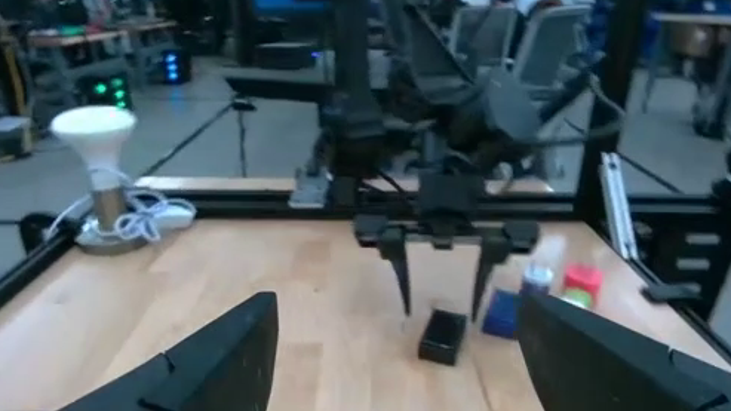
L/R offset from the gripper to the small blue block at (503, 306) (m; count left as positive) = -0.141
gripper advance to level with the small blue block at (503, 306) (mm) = 326
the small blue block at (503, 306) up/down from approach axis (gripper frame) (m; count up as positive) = -0.186
